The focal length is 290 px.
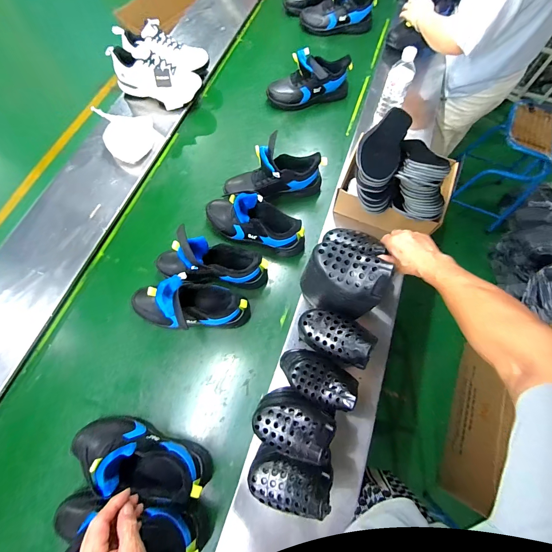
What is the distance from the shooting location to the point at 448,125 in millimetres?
1255

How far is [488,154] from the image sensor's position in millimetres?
1638

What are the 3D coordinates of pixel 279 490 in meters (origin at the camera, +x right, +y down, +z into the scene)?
(0.005, 0.349, 0.467)

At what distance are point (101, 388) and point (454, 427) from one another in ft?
4.339

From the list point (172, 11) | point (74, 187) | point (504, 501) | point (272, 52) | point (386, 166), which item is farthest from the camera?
point (172, 11)

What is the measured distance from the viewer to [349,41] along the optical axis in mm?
1179

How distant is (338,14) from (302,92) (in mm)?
472

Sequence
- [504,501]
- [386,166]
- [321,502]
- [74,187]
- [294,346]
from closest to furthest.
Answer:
[504,501] < [321,502] < [386,166] < [294,346] < [74,187]

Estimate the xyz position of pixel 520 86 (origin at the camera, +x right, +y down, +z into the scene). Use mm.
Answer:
(1691, -1311, 1979)

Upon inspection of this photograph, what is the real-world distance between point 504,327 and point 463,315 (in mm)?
57

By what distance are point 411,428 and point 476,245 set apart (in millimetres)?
956

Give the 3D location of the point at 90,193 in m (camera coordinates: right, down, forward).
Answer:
(-0.555, -0.248, 0.855)

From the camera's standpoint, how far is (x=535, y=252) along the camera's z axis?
4.526 ft

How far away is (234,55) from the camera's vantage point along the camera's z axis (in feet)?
3.776

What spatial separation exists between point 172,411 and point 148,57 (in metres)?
1.023

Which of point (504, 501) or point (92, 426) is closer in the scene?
point (504, 501)

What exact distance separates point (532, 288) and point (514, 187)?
0.702 meters

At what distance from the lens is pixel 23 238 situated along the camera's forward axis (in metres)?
0.790

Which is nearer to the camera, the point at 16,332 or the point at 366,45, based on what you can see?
the point at 16,332

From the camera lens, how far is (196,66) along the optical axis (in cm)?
97.9

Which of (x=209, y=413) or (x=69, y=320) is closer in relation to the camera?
(x=209, y=413)

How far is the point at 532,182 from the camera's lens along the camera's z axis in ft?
4.891

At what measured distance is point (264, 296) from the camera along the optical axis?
769mm
